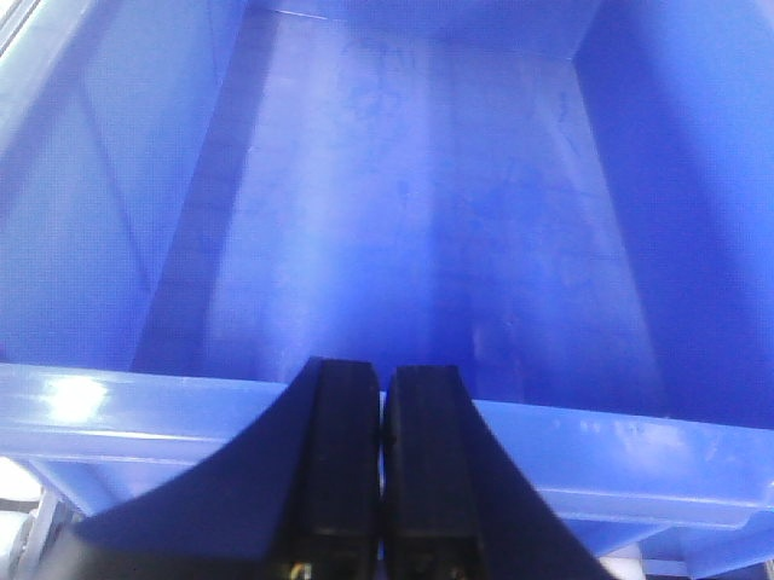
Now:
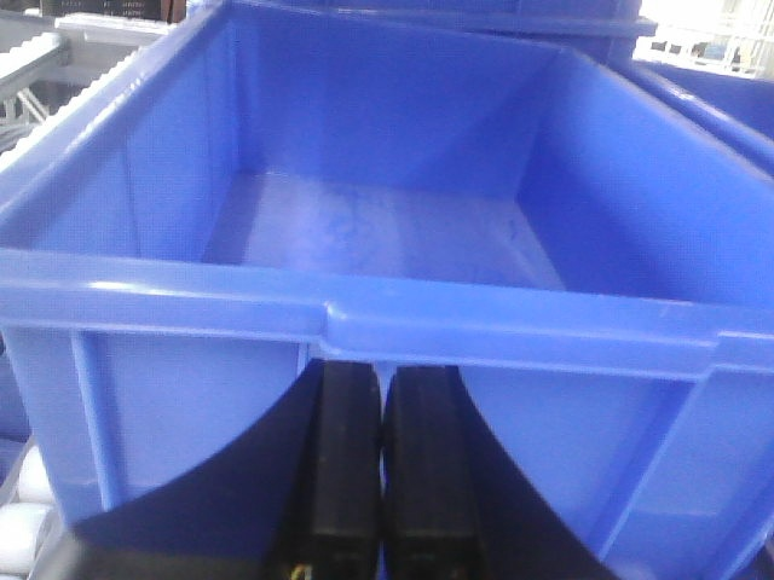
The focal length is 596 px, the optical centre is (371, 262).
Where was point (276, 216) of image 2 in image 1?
[290, 80]
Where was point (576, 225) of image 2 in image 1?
[637, 125]
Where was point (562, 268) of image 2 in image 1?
[611, 172]
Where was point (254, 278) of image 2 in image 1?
[219, 400]
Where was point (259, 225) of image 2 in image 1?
[270, 93]
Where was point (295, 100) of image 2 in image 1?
out of view
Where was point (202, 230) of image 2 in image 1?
[203, 107]
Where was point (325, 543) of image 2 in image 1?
on the gripper
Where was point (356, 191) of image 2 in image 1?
[385, 43]
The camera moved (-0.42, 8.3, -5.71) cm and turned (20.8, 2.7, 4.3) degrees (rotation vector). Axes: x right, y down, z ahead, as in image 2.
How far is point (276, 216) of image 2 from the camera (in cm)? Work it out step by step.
Same point in image 1: (290, 80)
Lens distortion: small
Without the rotation = (290, 80) rotated by (-20.8, -2.7, -4.3) degrees = (260, 308)
Disparity in y = 308 - 216 = 92 px
Pixels from centre = 308 - 262 = 46 px
Depth = (focal length * move down - pixels from centre * move ahead) / disparity = (596 * 8.3 - 46 * (-5.71)) / 92 = (4946.8 - (-262.66)) / 92 = 5209.46 / 92 = 56.6 cm
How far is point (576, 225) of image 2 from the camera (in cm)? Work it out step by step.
Same point in image 1: (637, 125)
Lens distortion: small
Without the rotation = (637, 125) rotated by (-20.8, -2.7, -4.3) degrees = (596, 327)
Disparity in y = 327 - 225 = 102 px
Pixels from centre = 327 - 262 = 65 px
Depth = (focal length * move down - pixels from centre * move ahead) / disparity = (596 * 8.3 - 65 * (-5.71)) / 102 = (4946.8 - (-371.15)) / 102 = 5317.95 / 102 = 52.1 cm
